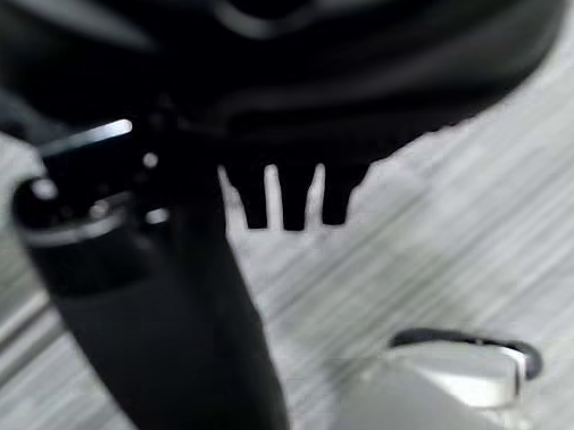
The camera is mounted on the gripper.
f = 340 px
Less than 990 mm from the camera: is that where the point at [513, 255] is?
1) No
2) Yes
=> 2
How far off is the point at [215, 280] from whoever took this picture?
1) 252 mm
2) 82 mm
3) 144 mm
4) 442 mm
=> 2
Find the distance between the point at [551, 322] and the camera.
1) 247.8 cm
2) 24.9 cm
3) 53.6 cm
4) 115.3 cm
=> 3
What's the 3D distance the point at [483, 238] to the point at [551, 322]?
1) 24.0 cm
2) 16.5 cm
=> 2
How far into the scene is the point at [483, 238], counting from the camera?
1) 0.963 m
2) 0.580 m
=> 2
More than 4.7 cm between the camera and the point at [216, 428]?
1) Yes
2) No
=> 1
